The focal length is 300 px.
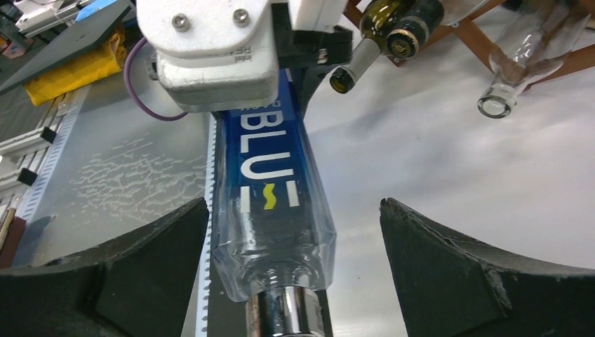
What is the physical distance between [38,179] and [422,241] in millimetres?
723

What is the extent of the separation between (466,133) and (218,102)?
33.3 centimetres

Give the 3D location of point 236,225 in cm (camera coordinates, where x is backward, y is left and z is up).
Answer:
(-14.6, 2.9, -2.7)

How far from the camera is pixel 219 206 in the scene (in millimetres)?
158

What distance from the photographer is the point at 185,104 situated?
115 millimetres

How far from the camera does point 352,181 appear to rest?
1.209 ft

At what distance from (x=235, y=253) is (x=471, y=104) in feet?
1.190

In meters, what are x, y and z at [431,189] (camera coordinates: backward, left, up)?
(-0.332, -0.149, -0.022)

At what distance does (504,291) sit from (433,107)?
1.214 ft

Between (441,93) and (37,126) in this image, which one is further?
(37,126)

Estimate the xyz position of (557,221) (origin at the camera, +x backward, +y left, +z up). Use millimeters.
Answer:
(-279, -243, -48)

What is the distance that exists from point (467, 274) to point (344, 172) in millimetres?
308

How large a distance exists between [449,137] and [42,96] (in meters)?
0.936

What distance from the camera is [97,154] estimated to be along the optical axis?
563mm

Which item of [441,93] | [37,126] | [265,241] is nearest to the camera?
[265,241]

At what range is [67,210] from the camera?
503mm

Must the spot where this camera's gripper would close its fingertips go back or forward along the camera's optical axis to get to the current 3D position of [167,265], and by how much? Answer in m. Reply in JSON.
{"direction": "back", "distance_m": 0.047}

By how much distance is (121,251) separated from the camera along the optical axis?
3.26 inches

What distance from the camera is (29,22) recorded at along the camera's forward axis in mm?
1092

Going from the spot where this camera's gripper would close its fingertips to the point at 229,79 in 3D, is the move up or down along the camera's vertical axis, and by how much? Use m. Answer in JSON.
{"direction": "up", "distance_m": 0.047}

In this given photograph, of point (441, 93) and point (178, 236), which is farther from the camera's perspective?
point (441, 93)

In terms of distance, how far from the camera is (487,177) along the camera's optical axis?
1.051 feet

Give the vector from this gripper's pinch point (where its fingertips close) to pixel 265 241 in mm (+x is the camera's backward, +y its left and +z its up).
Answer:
(10, 12, -16)

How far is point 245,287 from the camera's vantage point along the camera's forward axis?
0.139 m

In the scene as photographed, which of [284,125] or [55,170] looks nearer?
[284,125]

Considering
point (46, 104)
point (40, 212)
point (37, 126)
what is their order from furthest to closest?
1. point (46, 104)
2. point (37, 126)
3. point (40, 212)

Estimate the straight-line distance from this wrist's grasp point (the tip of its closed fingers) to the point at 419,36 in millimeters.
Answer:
194
